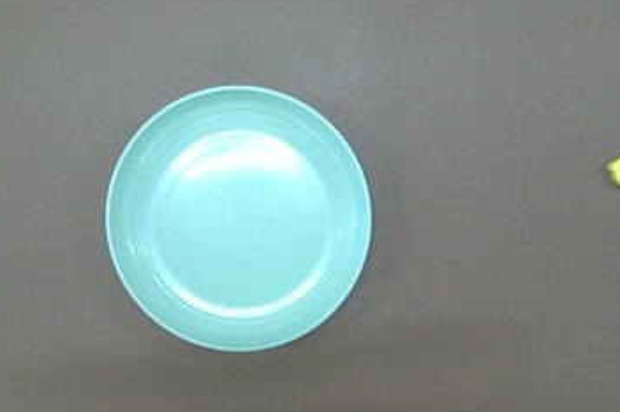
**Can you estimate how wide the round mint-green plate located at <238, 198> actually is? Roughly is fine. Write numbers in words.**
twenty centimetres

